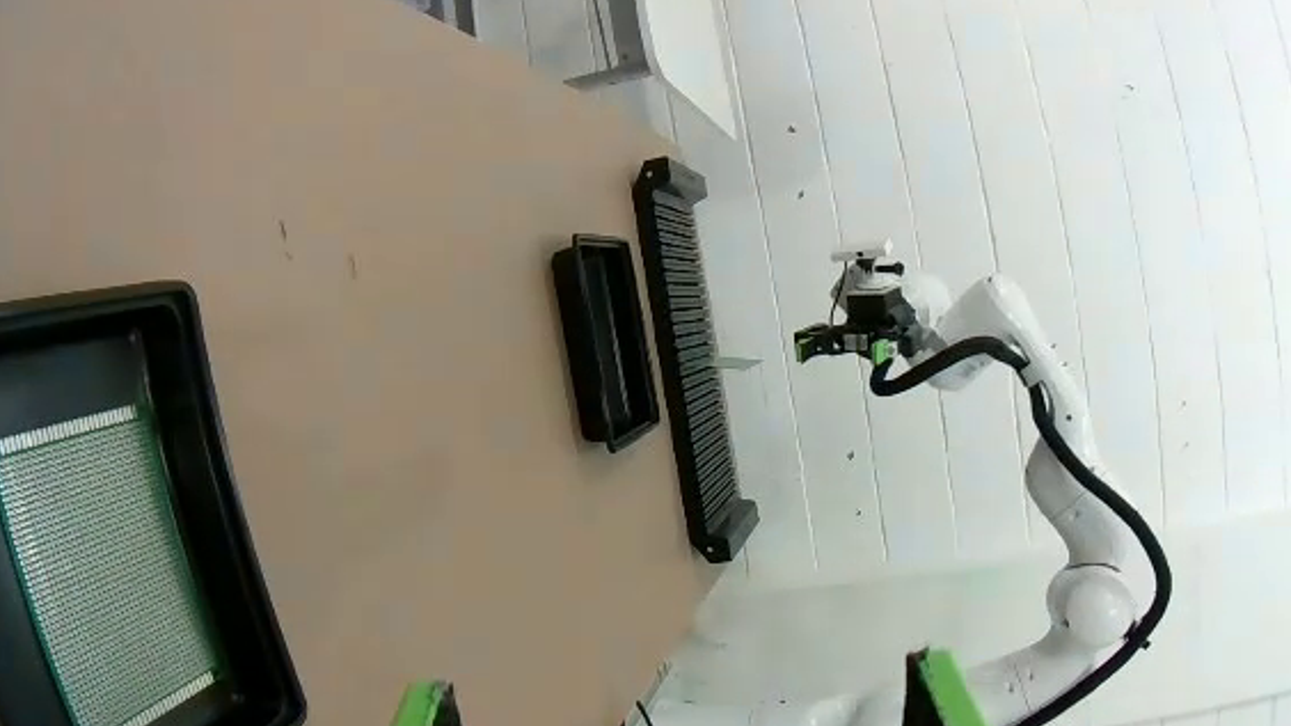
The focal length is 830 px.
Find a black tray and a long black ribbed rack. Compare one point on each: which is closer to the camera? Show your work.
Black tray: pixel (65, 358), depth ~ 24.0 cm
Long black ribbed rack: pixel (722, 518), depth ~ 103.4 cm
Compare the depths: 24.0 < 103.4
Closer to the camera: black tray
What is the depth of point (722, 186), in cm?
208.6
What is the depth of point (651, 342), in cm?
91.7
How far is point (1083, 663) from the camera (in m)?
0.86
